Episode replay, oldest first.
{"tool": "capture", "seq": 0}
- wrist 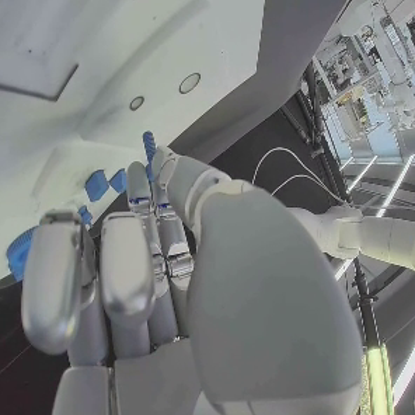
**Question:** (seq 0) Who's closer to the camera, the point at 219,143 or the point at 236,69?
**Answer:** The point at 236,69.

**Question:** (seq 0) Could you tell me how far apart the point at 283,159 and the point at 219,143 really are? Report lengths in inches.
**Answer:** Roughly 11 inches.

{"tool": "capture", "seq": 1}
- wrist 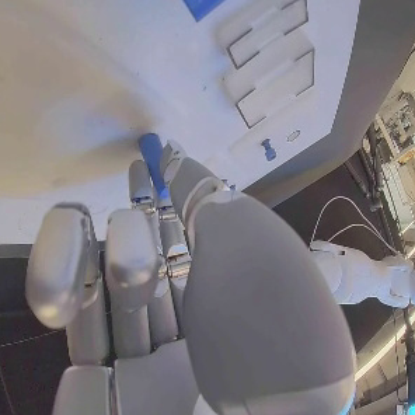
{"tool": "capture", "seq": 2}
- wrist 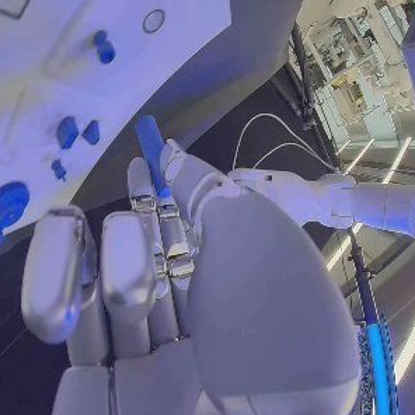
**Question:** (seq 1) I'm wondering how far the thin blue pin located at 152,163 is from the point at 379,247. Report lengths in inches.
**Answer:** Roughly 33 inches.

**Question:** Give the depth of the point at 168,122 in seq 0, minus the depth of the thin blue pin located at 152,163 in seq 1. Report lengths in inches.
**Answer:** 3 inches.

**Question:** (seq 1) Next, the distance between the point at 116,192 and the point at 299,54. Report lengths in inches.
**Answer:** Roughly 7 inches.

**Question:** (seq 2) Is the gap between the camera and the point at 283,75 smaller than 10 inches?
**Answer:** No.

